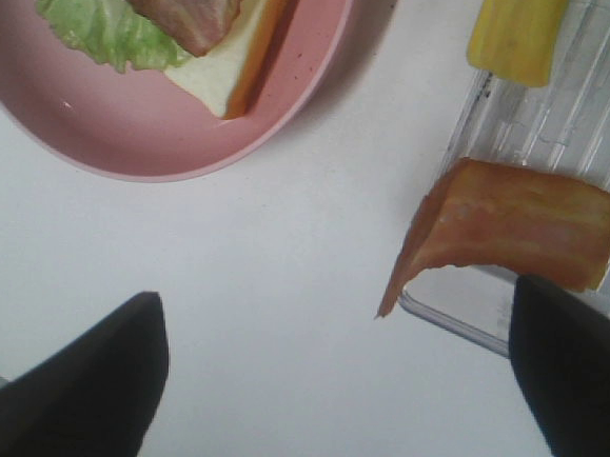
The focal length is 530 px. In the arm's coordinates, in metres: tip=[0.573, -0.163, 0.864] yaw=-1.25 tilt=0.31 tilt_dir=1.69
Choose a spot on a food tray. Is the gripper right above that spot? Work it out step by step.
Food tray: at (592, 125)
Where the gripper would land: (405, 175)
Error right in the image ~ 0.071 m
Error up in the image ~ 0.027 m
Image right, in the arm's axes = (cos(yaw), sin(yaw)) = (cos(-1.25), sin(-1.25)) = (0.315, -0.949)
Image up, in the arm's axes = (-sin(yaw), cos(yaw)) = (0.949, 0.315)
Move = error right * image right + error up * image up = 0.071 * (0.315, -0.949) + 0.027 * (0.949, 0.315) = (0.048, -0.059) m
New position = tip + move = (0.573, -0.163) + (0.048, -0.059) = (0.621, -0.222) m
Length of the move = sqrt(0.048**2 + (-0.059)**2) = 0.076 m
Lined up (within 0.02 m)? 0.076 >= 0.02, so no
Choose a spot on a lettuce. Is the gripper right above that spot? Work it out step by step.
Lettuce: at (95, 22)
Where the gripper would land: (405, 175)
Error right in the image ~ -0.136 m
Error up in the image ~ 0.063 m
Image right, in the arm's axes = (cos(yaw), sin(yaw)) = (cos(-1.25), sin(-1.25)) = (0.315, -0.949)
Image up, in the arm's axes = (-sin(yaw), cos(yaw)) = (0.949, 0.315)
Move = error right * image right + error up * image up = -0.136 * (0.315, -0.949) + 0.063 * (0.949, 0.315) = (0.017, 0.149) m
New position = tip + move = (0.573, -0.163) + (0.017, 0.149) = (0.590, -0.014) m
Length of the move = sqrt(0.017**2 + 0.149**2) = 0.150 m
Lined up (within 0.02 m)? 0.150 >= 0.02, so no
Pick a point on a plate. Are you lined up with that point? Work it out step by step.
Plate: at (131, 125)
Where the gripper would land: (405, 175)
Error right in the image ~ -0.138 m
Error up in the image ~ 0.014 m
Image right, in the arm's axes = (cos(yaw), sin(yaw)) = (cos(-1.25), sin(-1.25)) = (0.315, -0.949)
Image up, in the arm's axes = (-sin(yaw), cos(yaw)) = (0.949, 0.315)
Move = error right * image right + error up * image up = -0.138 * (0.315, -0.949) + 0.014 * (0.949, 0.315) = (-0.030, 0.135) m
New position = tip + move = (0.573, -0.163) + (-0.030, 0.135) = (0.543, -0.028) m
Length of the move = sqrt((-0.030)**2 + 0.135**2) = 0.138 m
Lined up (within 0.02 m)? 0.138 >= 0.02, so no
